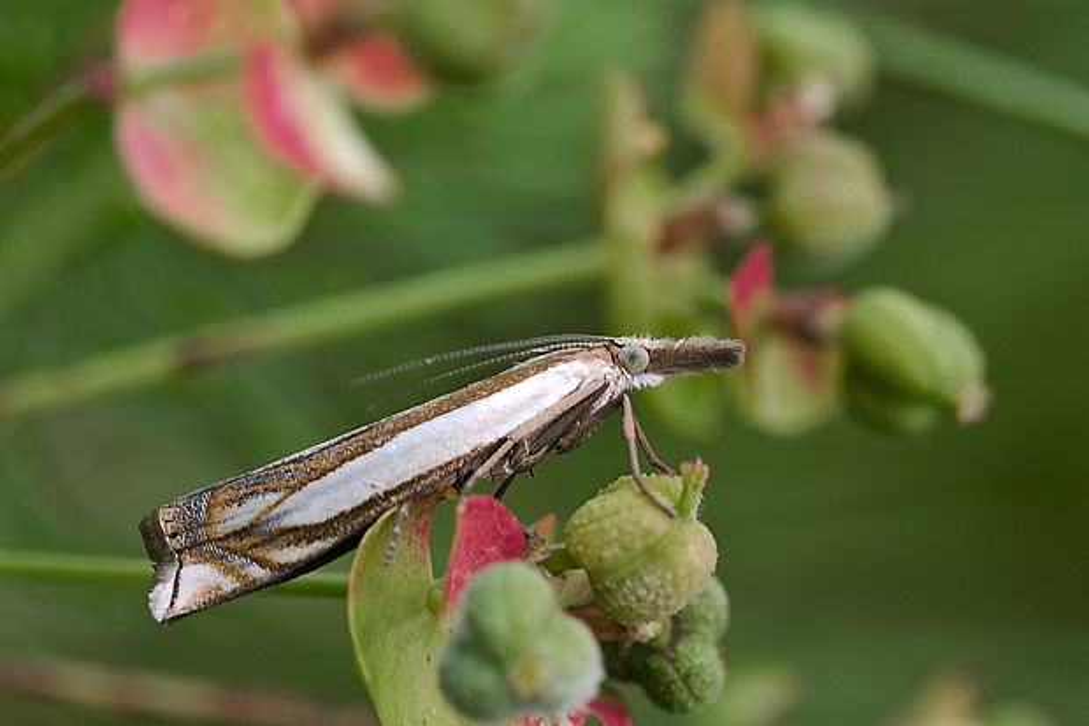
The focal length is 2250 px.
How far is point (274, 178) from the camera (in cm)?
6.1
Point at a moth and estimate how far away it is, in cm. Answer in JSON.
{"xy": [404, 463], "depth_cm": 4.8}
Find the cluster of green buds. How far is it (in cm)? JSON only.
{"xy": [656, 586], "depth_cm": 4.4}
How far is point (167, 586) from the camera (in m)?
0.05
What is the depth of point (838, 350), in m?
0.06
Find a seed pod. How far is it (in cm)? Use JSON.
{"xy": [517, 649], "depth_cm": 4.2}
